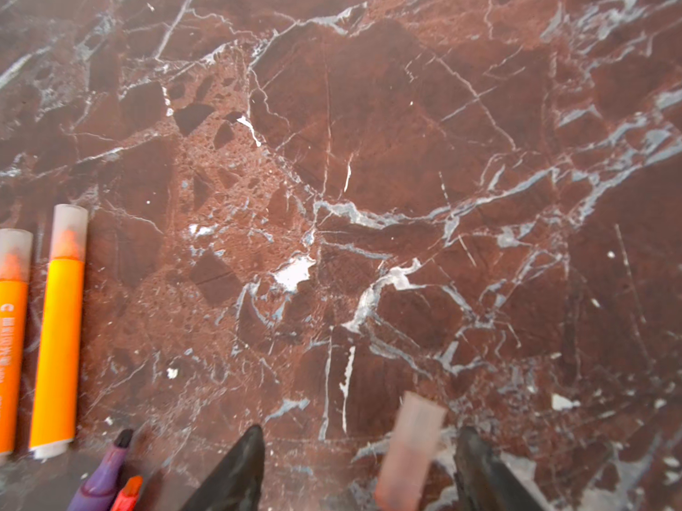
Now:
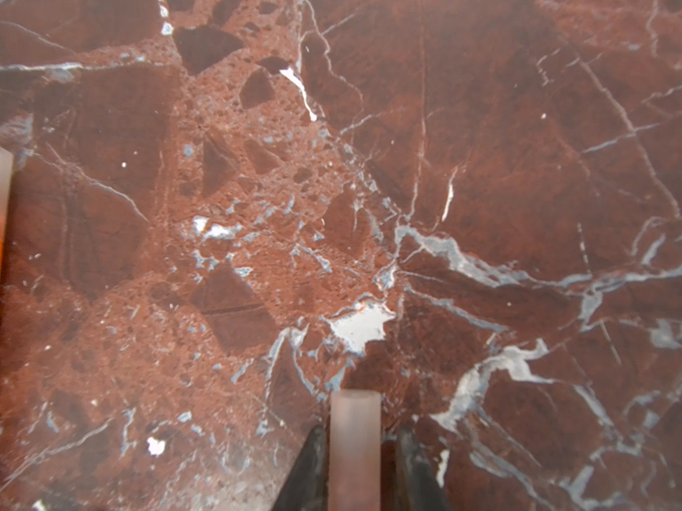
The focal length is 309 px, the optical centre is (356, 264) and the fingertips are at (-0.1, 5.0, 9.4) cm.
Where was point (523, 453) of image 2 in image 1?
[407, 340]
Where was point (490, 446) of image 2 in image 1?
[383, 338]
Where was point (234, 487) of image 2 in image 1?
[219, 391]
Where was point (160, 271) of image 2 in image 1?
[171, 263]
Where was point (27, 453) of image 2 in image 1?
[101, 389]
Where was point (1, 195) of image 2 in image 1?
[82, 235]
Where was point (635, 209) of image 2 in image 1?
[481, 152]
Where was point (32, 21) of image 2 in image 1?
[95, 128]
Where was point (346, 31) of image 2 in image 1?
[277, 82]
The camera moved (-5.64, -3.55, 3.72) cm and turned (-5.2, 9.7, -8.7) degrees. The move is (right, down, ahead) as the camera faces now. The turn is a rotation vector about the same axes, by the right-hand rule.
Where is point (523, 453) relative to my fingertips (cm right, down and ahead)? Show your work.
Same point in image 1: (407, 340)
Lens distortion: small
Without the rotation = (407, 340) rotated by (5.2, -9.7, 8.7) degrees = (344, 313)
Shift in x = 344 - 523 = -179 px
Pixels from centre = 344 - 356 = -12 px
Depth = (focal length * move right - pixels from centre * move ahead) / shift = (309 * (-5.64) - (-12) * 3.72) / (-179) = (-1742.76 - (-44.64)) / (-179) = -1698.12 / (-179) = 9.5 cm
Right of the camera: about 5.2 cm
Down from the camera: about 5.5 cm
From the fingertips = (right, down, depth) - fingertips = (5.2, 5.5, 9.5) - (-0.1, 5.0, 9.4) = (5.3, 0.5, 0.1) cm
Is that point where the fingertips would close? no
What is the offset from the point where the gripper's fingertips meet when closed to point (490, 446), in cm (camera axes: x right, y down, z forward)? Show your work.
Same point in image 1: (383, 338)
Lens distortion: small
Without the rotation = (383, 338) rotated by (5.2, -9.7, 8.7) degrees = (321, 308)
Shift in x = 321 - 490 = -169 px
Pixels from centre = 321 - 356 = -35 px
Depth = (focal length * move right - pixels from centre * move ahead) / shift = (309 * (-5.64) - (-35) * 3.72) / (-169) = (-1742.76 - (-130.2)) / (-169) = -1612.56 / (-169) = 9.5 cm
Right of the camera: about 4.2 cm
Down from the camera: about 5.3 cm
From the fingertips = (right, down, depth) - fingertips = (4.2, 5.3, 9.5) - (-0.1, 5.0, 9.4) = (4.3, 0.3, 0.1) cm
Is that point where the fingertips would close? maybe
